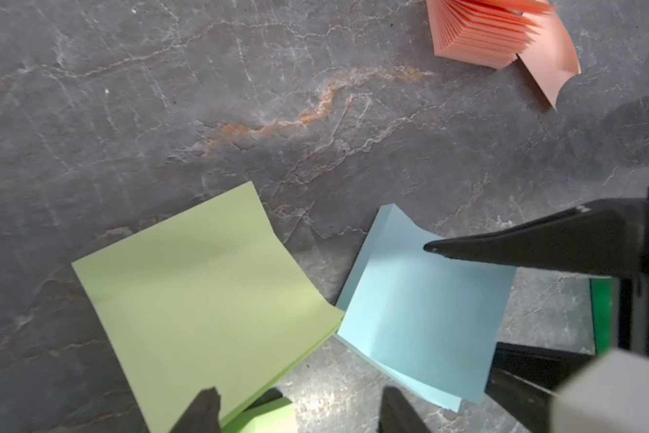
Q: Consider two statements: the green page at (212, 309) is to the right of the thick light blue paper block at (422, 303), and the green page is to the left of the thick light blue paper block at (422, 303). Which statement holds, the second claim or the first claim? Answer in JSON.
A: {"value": "the second claim"}
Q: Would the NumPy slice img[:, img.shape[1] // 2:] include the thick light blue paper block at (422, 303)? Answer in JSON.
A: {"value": "yes"}
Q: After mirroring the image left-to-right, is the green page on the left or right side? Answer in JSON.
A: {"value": "right"}
